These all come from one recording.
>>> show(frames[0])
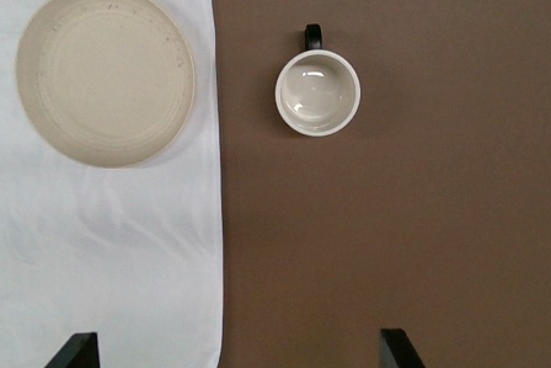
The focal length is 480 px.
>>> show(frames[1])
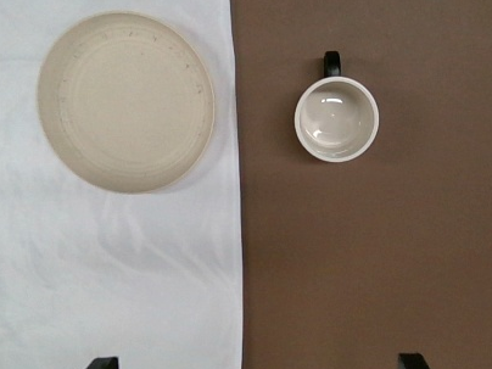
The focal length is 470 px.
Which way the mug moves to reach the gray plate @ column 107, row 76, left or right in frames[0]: left.
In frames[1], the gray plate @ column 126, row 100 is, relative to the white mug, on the left.
